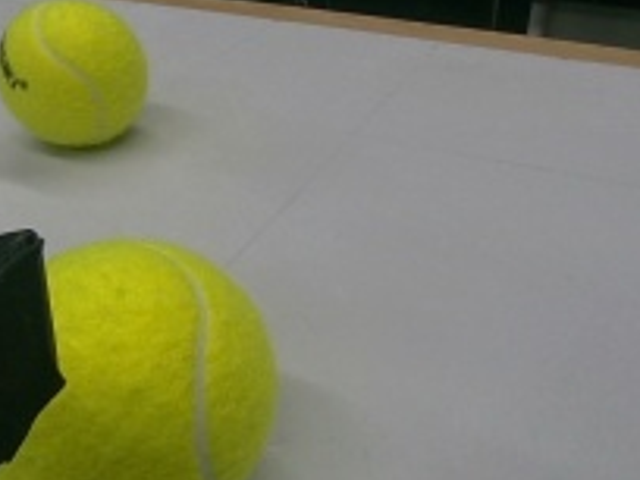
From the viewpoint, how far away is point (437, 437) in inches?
7.12

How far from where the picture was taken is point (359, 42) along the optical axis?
44.4 centimetres

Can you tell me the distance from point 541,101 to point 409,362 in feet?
0.70

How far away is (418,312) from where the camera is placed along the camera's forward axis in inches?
8.77

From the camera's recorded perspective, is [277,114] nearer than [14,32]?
No

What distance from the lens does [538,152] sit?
1.033ft

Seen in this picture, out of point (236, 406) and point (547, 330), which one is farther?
point (547, 330)

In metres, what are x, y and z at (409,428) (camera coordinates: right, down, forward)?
(0.024, 0.051, 0.183)

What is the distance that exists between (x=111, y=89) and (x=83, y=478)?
0.20m

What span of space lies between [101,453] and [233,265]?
123 mm

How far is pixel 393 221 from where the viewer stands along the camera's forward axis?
0.877 feet

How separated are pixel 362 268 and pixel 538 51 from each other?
11.05 inches

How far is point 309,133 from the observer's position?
333mm

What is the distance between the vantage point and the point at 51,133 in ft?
0.98

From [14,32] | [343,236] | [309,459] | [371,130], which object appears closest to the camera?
[309,459]

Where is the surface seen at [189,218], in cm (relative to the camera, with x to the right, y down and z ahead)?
(-5.1, -0.9, 27.0)

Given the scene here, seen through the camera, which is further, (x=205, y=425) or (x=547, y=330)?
(x=547, y=330)

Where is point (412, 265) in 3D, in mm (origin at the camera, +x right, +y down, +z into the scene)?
(33, 9, 244)

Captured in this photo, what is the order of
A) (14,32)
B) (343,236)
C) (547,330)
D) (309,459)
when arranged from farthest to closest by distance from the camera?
(14,32) → (343,236) → (547,330) → (309,459)

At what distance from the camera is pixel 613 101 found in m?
0.36

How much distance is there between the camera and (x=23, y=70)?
0.28 metres

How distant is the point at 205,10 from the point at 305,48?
117mm
